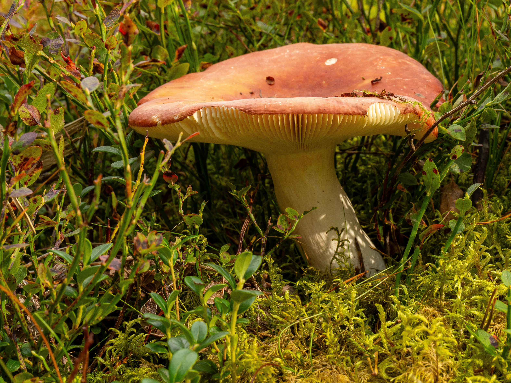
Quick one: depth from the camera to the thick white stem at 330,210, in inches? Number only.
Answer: 8.1
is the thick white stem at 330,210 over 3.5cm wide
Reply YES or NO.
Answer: NO
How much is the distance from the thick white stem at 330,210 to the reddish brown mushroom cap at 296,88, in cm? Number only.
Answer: 5.4
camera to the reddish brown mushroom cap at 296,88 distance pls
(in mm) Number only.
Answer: 220
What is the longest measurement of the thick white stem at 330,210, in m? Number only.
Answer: 0.057
